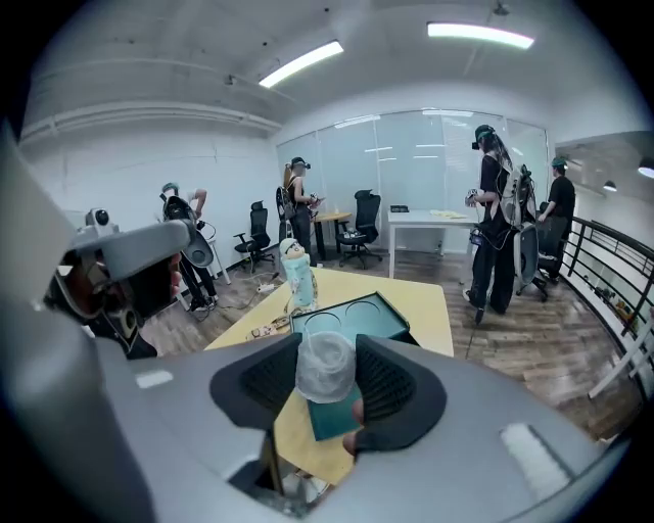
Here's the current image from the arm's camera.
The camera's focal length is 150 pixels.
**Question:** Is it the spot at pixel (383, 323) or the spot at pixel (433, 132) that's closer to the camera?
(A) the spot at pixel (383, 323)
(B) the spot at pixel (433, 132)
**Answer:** (A) the spot at pixel (383, 323)

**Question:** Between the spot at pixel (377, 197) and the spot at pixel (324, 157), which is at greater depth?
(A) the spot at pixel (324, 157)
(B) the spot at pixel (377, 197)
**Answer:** (A) the spot at pixel (324, 157)

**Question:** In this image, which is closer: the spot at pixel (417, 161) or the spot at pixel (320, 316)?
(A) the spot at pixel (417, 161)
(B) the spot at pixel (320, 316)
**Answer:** (B) the spot at pixel (320, 316)

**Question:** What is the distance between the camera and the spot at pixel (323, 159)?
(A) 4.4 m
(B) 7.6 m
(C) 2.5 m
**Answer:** (C) 2.5 m

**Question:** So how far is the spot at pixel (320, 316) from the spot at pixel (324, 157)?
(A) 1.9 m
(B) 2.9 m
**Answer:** (B) 2.9 m

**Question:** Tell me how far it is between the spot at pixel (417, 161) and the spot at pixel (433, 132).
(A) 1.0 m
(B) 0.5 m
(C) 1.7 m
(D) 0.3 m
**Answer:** (B) 0.5 m

